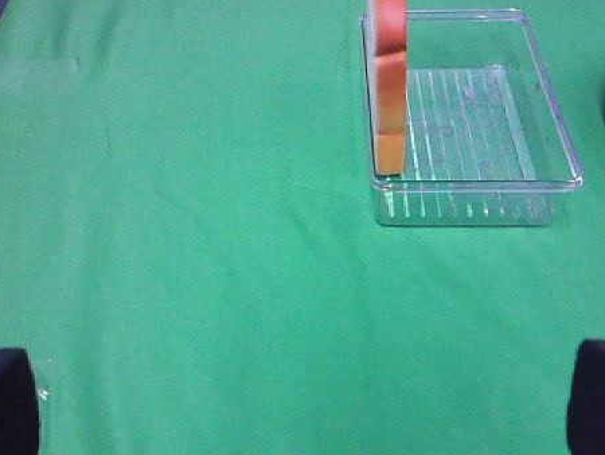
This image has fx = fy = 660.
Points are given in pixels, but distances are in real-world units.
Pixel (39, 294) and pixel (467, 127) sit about 336 millimeters from each other.
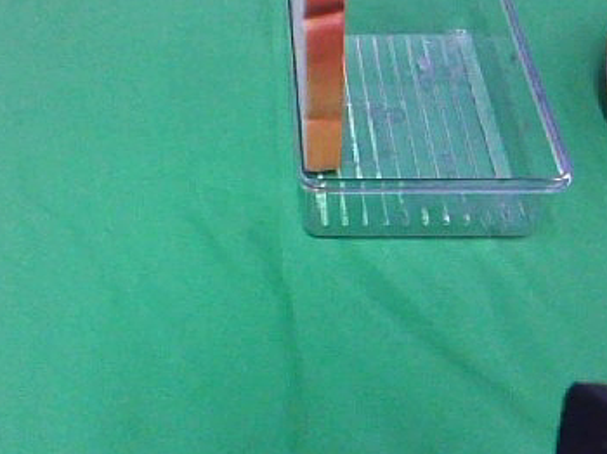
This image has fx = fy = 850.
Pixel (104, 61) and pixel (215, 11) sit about 89 millimeters from each other.
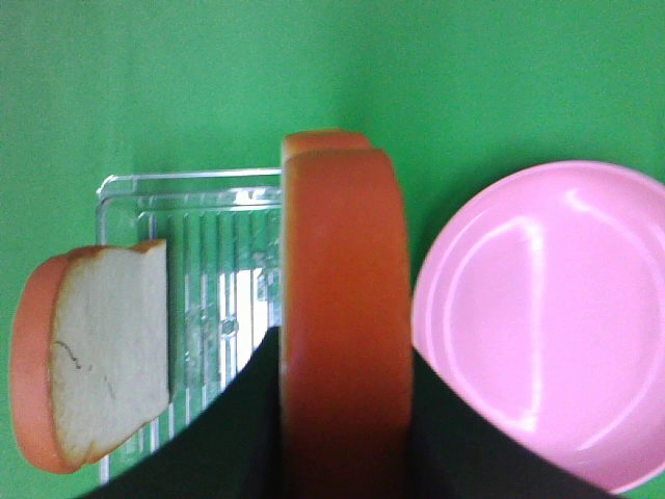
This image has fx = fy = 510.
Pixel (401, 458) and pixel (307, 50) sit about 319 millimeters from each other.
